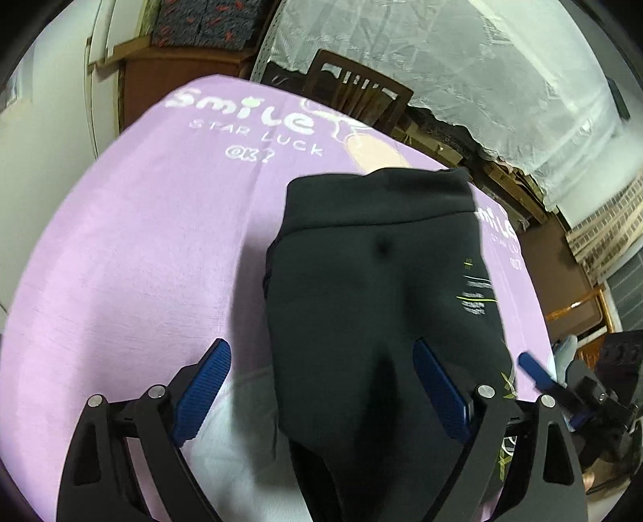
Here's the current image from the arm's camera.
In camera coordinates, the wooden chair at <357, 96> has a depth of 73.1 cm.
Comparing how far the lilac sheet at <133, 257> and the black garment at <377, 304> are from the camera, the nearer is the black garment.
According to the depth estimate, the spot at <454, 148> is 100.4 cm from the camera.
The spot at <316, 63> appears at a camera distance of 51.0 cm.
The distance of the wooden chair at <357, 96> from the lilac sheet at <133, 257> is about 90.4 cm.
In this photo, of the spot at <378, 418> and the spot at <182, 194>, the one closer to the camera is the spot at <378, 418>.
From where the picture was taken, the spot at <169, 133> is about 23.3 cm away.
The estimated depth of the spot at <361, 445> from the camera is 9.4 cm.
